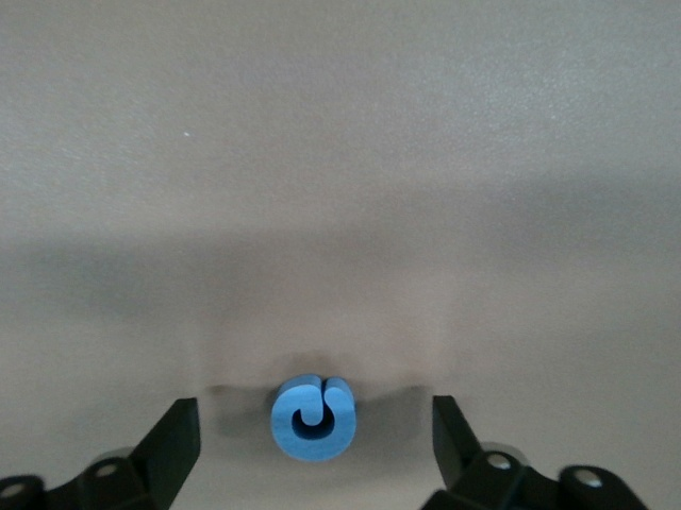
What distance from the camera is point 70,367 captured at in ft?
0.509

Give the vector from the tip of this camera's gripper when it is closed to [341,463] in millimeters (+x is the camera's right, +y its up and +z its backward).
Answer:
(10, -23, -1)

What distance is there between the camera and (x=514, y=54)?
0.457 feet

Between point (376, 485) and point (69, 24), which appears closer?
point (69, 24)

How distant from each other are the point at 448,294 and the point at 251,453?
3.92 inches

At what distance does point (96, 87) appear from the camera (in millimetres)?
139

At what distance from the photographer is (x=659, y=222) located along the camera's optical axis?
0.492ft

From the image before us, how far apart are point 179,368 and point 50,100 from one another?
10.4cm

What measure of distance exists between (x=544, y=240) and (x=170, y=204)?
0.444 feet

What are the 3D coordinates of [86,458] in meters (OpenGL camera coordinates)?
(-0.101, -0.080, -0.161)

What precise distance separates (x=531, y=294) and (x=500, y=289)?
12 millimetres

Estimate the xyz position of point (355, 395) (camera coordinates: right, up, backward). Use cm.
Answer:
(0.5, -5.4, -16.0)

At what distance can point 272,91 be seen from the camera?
0.459ft

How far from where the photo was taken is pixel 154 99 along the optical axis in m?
0.140

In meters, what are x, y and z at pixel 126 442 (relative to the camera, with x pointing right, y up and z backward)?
(-0.085, -0.073, -0.161)

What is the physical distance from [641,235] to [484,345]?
0.070 meters

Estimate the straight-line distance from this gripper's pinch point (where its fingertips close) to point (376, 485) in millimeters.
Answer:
41

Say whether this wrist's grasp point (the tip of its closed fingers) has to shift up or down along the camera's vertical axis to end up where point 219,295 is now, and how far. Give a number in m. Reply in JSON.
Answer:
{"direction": "up", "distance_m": 0.045}

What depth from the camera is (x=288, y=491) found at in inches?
6.54

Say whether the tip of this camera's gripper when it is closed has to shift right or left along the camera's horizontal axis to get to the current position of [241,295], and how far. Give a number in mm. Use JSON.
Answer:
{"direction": "left", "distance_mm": 27}

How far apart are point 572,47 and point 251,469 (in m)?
0.196

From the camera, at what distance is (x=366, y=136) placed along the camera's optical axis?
0.468 feet

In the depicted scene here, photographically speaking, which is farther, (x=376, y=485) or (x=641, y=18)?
(x=376, y=485)

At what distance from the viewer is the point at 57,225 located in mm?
146
